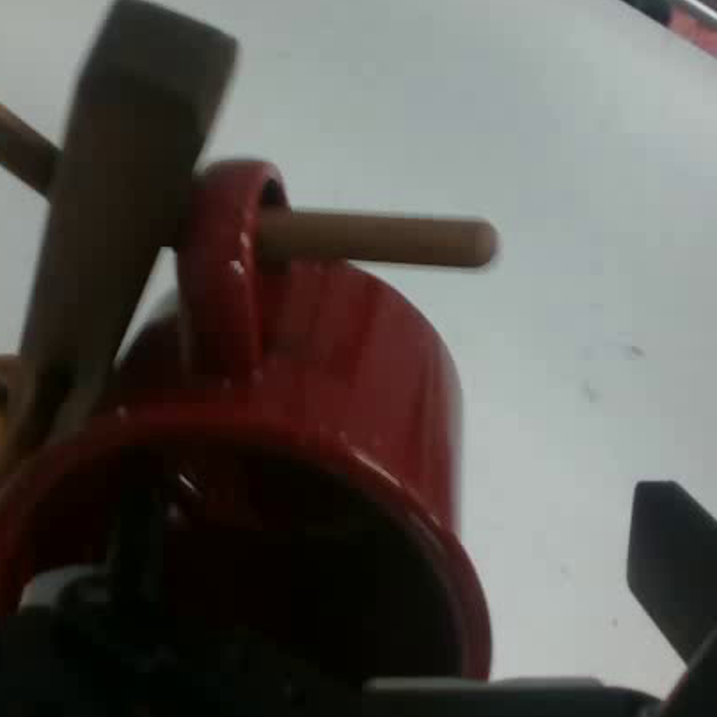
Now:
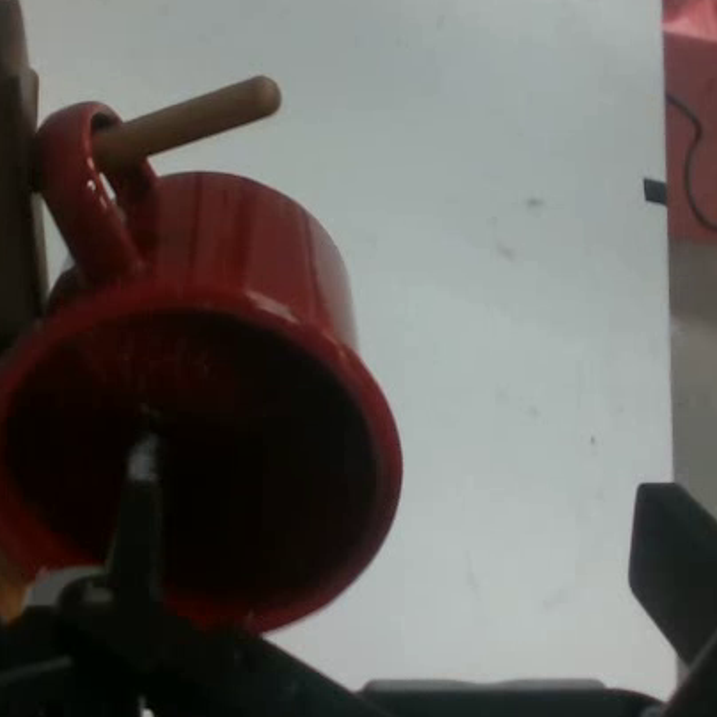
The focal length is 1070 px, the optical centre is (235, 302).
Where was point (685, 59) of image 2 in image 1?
out of view
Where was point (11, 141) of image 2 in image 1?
[168, 196]
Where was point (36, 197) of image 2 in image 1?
[165, 251]
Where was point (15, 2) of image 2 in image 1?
[231, 42]
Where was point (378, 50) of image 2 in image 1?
[527, 134]
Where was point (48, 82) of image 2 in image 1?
hidden
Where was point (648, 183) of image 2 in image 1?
out of view
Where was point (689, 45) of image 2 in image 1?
out of view
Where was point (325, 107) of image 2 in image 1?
[453, 176]
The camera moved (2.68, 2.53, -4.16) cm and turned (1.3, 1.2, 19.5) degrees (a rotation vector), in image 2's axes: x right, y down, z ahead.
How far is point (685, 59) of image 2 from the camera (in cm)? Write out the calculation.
In image 1: out of view, so can't triangulate
Depth ≈ 112.1 cm
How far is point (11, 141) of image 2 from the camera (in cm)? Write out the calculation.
In image 1: (168, 196)
Lens distortion: small
With the camera's turn undone = (168, 196) rotated by (-1.3, -1.2, -19.5) degrees = (119, 252)
Shift in y = 252 - 141 = 111 px
Pixels from centre = 252 - 302 = -50 px
Depth = (focal length · move down - pixels from centre · move ahead) / shift = (1070 · 2.53 - (-50) · (-4.16)) / 111 = (2707.1 - 208) / 111 = 2499.1 / 111 = 22.5 cm
